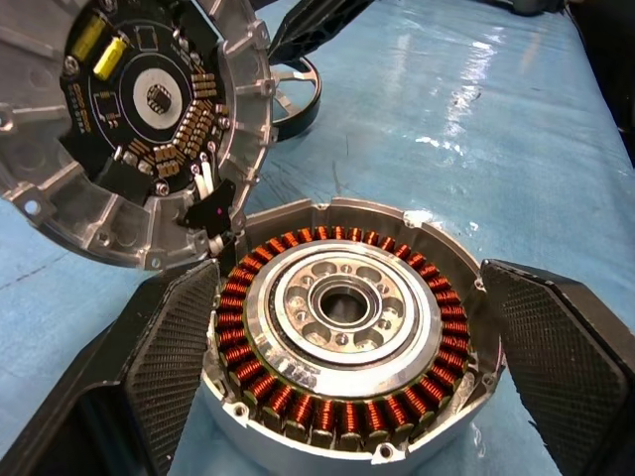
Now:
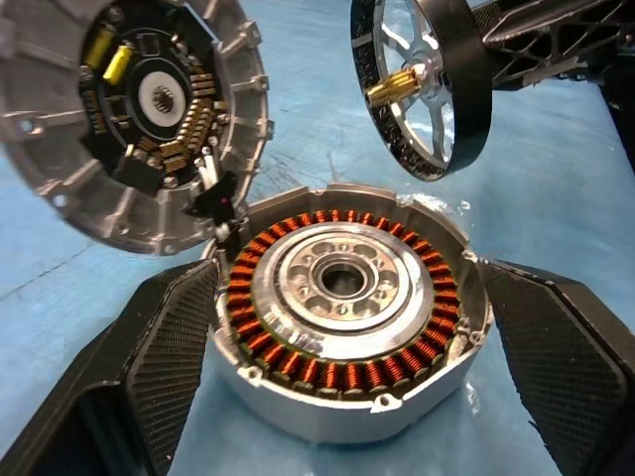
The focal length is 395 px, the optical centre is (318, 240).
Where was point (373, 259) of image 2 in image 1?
[377, 284]
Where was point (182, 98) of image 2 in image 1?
[180, 99]
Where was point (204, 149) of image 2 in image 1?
[202, 155]
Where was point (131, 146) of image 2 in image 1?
[120, 148]
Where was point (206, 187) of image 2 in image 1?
[202, 197]
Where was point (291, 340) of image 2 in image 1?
[284, 372]
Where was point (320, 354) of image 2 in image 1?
[316, 389]
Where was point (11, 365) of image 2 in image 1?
out of view
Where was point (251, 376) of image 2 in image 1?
[238, 413]
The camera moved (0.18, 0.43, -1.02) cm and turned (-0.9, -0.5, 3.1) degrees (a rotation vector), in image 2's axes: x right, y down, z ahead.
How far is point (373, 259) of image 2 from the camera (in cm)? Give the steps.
In image 1: (377, 284)
Lens distortion: small
Without the rotation = (377, 284) rotated by (0.9, 0.5, -3.1) degrees = (383, 274)
Disparity in y = 274 - 259 = 15 px
Pixels from centre = 274 - 240 = 34 px
Depth = (focal length × move down - pixels from centre × move ahead) / disparity = (395 × 0.43 - 34 × (-1.02)) / 15 = (169.85 - (-34.68)) / 15 = 204.53 / 15 = 13.6 cm
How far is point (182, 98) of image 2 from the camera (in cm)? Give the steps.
In image 1: (180, 99)
Lens distortion: small
Without the rotation = (180, 99) rotated by (0.9, 0.5, -3.1) degrees = (175, 100)
Disparity in x = 175 - 182 = -7 px, too small to triangulate
Estimated depth ≈ 11.7 cm
